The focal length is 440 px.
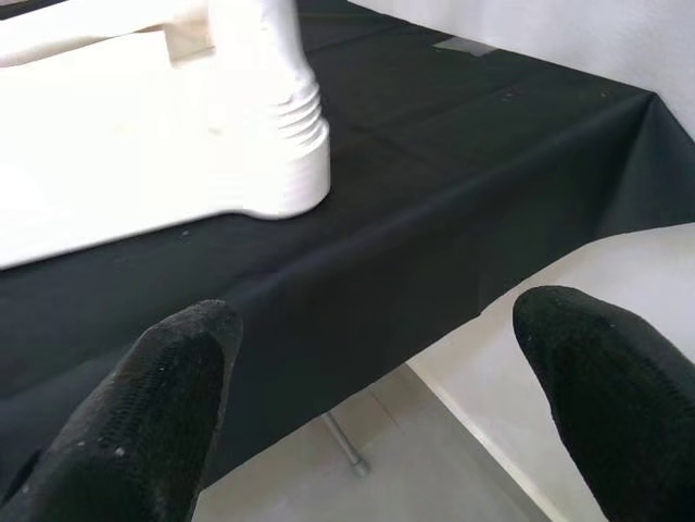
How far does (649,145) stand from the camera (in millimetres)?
388

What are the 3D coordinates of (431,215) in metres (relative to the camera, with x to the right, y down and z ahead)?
(0.054, -0.030, 0.298)

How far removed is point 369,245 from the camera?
0.275m

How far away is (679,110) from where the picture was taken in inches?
14.96

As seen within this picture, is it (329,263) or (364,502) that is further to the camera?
(364,502)

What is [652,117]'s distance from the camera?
38.2 cm

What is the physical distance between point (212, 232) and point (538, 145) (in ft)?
0.824

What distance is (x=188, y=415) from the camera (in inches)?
2.82

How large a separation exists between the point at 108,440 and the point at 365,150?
1.037ft

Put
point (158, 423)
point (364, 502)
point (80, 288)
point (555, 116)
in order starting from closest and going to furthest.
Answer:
point (158, 423) → point (80, 288) → point (555, 116) → point (364, 502)

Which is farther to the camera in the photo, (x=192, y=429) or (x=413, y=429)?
(x=413, y=429)

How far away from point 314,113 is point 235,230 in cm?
8.7

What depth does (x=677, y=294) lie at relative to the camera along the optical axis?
43.3 centimetres

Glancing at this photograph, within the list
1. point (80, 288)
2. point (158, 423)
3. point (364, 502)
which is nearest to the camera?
point (158, 423)

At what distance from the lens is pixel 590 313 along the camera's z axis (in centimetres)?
8.1

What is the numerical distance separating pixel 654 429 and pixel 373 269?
22.2 centimetres

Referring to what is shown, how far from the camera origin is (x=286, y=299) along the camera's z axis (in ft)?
0.827

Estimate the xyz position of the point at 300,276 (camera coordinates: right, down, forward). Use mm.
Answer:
(-29, 9, 254)

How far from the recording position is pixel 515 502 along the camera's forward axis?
81.2 centimetres

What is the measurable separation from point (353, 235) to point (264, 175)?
6.6cm

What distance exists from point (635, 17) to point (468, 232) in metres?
0.265

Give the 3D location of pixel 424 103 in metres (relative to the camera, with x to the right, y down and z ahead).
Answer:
(0.068, -0.146, 0.413)
